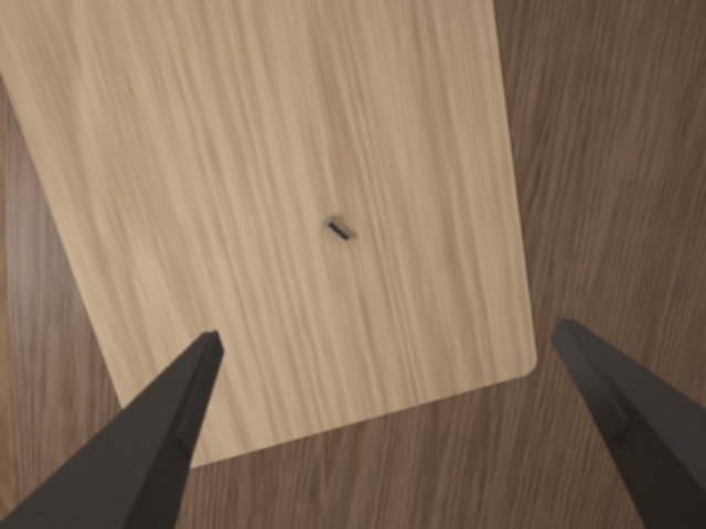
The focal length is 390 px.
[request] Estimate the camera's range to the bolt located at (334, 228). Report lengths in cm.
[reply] approx. 35.0 cm
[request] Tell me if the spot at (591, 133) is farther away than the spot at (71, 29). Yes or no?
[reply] yes
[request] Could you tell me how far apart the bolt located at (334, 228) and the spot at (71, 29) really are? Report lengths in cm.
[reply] approx. 25.9 cm
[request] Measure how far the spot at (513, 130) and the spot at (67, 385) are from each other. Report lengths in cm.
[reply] approx. 47.5 cm
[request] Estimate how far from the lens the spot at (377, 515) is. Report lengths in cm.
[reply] approx. 41.9 cm
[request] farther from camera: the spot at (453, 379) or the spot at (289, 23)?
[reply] the spot at (453, 379)
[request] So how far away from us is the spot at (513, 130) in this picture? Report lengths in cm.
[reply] approx. 36.9 cm
